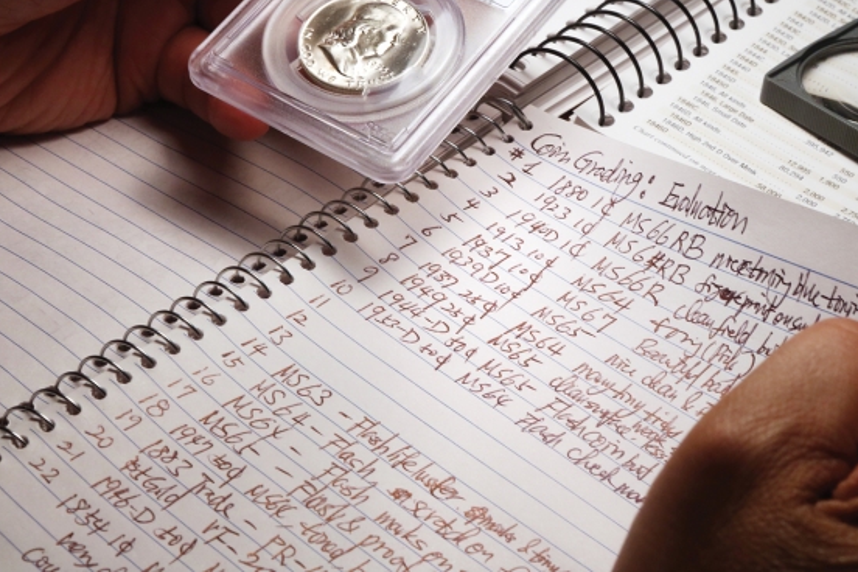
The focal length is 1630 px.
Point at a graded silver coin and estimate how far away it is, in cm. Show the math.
Pixel: (362, 42)
Opposite edges: (299, 55), (429, 28)
Size in the image = sqrt((429 - 299)**2 + (55 - 28)**2) = 133 px
True size ~ 2.9 cm
Distance = focal length * true size / size in the image = 1630 * 2.9 / 133 = 35.5 cm
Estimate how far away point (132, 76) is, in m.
0.39
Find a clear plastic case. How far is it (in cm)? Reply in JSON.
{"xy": [386, 25], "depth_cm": 35.8}
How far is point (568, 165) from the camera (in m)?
0.36
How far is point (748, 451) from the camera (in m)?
0.27
